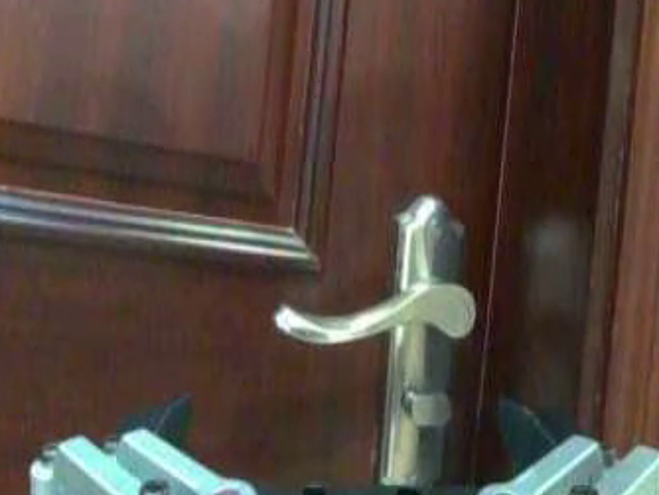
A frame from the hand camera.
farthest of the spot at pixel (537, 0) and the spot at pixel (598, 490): the spot at pixel (537, 0)
